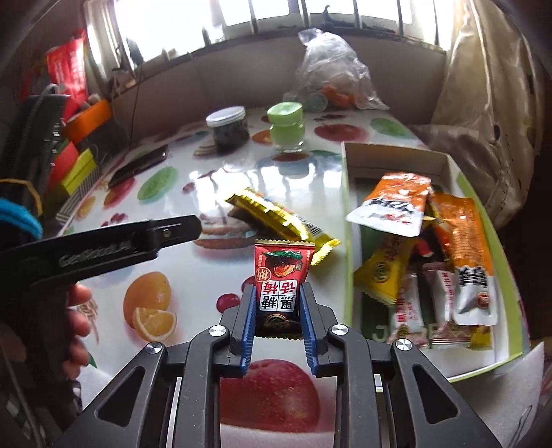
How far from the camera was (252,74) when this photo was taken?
45.8 centimetres

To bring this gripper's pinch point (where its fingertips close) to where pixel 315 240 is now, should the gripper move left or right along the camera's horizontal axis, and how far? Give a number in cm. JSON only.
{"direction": "right", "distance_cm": 3.1}

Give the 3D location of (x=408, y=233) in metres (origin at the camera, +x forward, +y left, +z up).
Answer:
(0.119, -0.087, 0.001)

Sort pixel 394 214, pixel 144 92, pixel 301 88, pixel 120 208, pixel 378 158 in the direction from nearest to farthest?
1. pixel 394 214
2. pixel 378 158
3. pixel 120 208
4. pixel 301 88
5. pixel 144 92

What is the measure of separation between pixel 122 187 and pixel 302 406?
45.9cm

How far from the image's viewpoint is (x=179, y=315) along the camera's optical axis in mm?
161

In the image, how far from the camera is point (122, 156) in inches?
19.78

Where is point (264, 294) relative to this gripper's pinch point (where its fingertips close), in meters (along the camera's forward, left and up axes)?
(-0.013, 0.007, 0.003)

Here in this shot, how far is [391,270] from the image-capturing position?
12.6 centimetres

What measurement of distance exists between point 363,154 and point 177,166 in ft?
1.010

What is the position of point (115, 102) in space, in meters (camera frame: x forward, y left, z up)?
(0.455, 0.541, 0.447)

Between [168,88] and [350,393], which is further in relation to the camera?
[168,88]

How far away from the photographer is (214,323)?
0.154 meters

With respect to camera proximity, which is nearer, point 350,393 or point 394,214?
point 350,393

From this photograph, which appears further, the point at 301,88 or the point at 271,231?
the point at 301,88

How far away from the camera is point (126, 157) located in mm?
481

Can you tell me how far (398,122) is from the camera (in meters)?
0.344

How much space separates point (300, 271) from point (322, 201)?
120mm

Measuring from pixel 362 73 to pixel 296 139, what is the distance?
22.6 cm

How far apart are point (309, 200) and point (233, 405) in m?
0.205

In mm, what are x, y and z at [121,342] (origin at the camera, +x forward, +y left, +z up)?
(146, 149, -105)

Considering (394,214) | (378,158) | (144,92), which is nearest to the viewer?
(394,214)

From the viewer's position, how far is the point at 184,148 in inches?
15.61

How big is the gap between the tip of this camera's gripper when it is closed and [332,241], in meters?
0.072

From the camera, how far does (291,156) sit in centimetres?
29.3

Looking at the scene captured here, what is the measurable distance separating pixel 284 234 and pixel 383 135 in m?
0.278

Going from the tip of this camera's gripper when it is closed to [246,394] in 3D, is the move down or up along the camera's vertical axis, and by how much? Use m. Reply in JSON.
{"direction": "down", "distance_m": 0.073}
